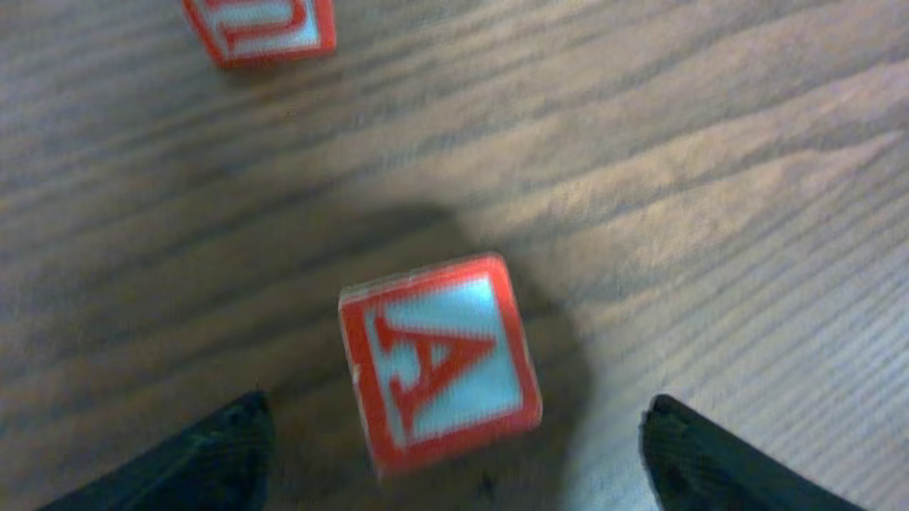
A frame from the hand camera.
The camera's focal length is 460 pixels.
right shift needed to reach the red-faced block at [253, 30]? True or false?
False.

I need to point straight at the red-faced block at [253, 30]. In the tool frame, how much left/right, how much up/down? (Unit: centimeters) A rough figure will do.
It's 4 cm to the left and 7 cm up.

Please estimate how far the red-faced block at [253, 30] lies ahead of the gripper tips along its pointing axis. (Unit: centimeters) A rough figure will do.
4 cm more.

